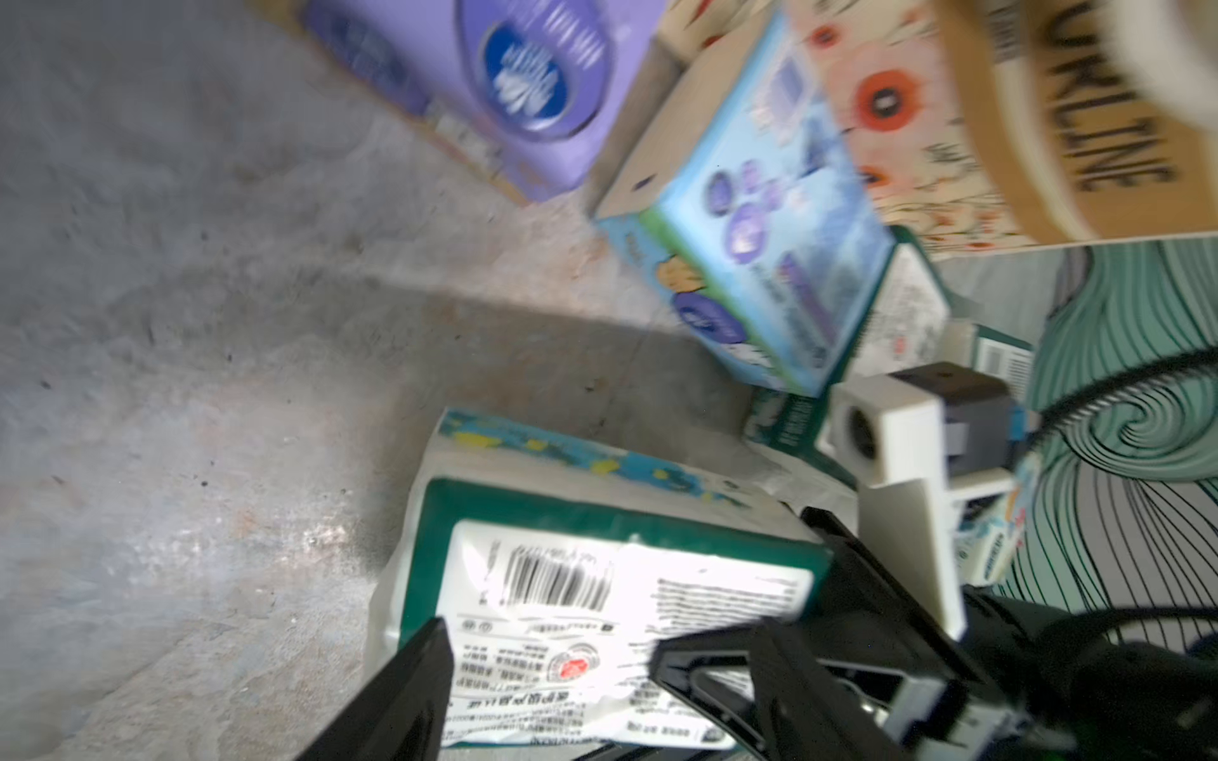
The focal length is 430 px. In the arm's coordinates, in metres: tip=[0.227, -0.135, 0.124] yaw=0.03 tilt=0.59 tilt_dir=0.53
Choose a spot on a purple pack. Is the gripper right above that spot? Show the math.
Purple pack: pixel (514, 75)
Where the gripper would land: (542, 554)
Error right in the image ~ 0.006 m (measured parallel to the ground, though from here the point appears left of the landing spot)
Error up in the image ~ 0.126 m
Image right, in the arm's axes = (cos(yaw), sin(yaw)) = (cos(0.03), sin(0.03)) = (1.000, 0.030)
Image up, in the arm's axes = (-sin(yaw), cos(yaw)) = (-0.030, 1.000)
Move = error right * image right + error up * image up = 0.006 * (1.000, 0.030) + 0.126 * (-0.030, 1.000) = (0.002, 0.126) m
Target = tip + move = (0.227, -0.135) + (0.002, 0.126) = (0.229, -0.009) m
Distance to move = sqrt(0.002**2 + 0.126**2) = 0.126 m
Lined up (within 0.02 m)? 0.126 >= 0.02, so no
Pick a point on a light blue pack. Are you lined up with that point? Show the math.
Light blue pack: pixel (738, 212)
Where the gripper would land: (542, 554)
Error right in the image ~ 0.096 m
Error up in the image ~ 0.099 m
Image right, in the arm's axes = (cos(yaw), sin(yaw)) = (cos(0.03), sin(0.03)) = (1.000, 0.030)
Image up, in the arm's axes = (-sin(yaw), cos(yaw)) = (-0.030, 1.000)
Move = error right * image right + error up * image up = 0.096 * (1.000, 0.030) + 0.099 * (-0.030, 1.000) = (0.093, 0.102) m
Target = tip + move = (0.227, -0.135) + (0.093, 0.102) = (0.320, -0.033) m
Distance to move = sqrt(0.093**2 + 0.102**2) = 0.138 m
Lined up (within 0.02 m)? 0.138 >= 0.02, so no
